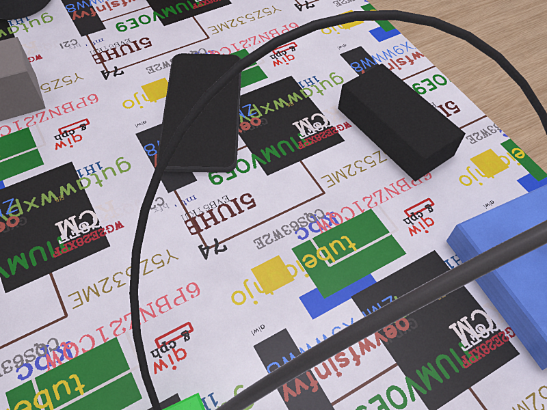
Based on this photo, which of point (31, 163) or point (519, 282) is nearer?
point (519, 282)

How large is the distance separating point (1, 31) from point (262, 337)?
0.471 meters

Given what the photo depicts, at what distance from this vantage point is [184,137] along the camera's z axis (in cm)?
50.8

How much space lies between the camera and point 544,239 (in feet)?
0.730

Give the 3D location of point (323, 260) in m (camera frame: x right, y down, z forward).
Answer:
(0.044, 0.048, 0.449)

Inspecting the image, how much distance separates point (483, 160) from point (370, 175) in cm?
11.6

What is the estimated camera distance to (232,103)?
0.534 m

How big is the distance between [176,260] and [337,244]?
14.1 cm

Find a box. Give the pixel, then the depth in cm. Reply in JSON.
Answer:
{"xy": [399, 121], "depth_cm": 49.0}

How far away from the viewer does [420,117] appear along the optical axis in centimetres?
49.4

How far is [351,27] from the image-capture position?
0.616 meters

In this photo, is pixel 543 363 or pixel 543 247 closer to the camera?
pixel 543 363

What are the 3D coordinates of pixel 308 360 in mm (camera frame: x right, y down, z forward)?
(18, 80, 264)

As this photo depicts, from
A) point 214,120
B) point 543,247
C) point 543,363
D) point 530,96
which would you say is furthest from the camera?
point 214,120

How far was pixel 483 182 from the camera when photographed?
49.8 centimetres

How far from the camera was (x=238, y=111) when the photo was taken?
0.530m

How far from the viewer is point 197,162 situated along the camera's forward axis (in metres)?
0.492

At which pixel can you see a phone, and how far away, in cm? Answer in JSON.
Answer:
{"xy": [212, 125], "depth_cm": 51.7}

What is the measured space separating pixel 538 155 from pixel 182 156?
1116mm
